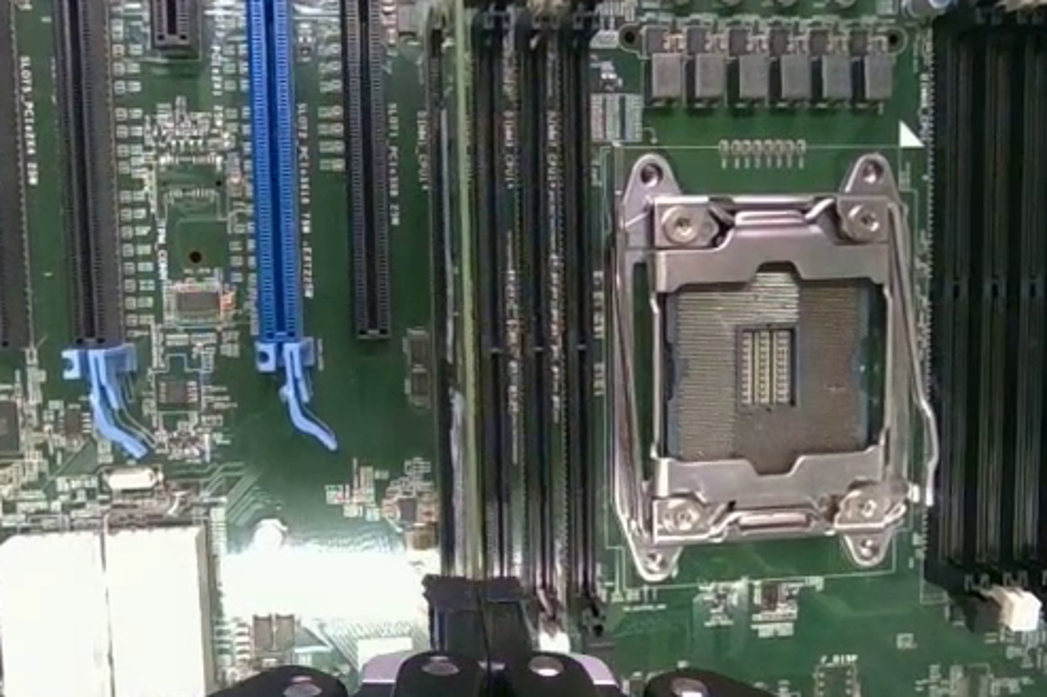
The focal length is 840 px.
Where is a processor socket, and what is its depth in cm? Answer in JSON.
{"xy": [770, 397], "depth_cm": 20.4}
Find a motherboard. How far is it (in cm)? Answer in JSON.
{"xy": [289, 231], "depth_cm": 18.6}
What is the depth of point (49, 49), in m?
0.18
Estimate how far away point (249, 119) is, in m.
0.19
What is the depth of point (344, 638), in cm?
20.1
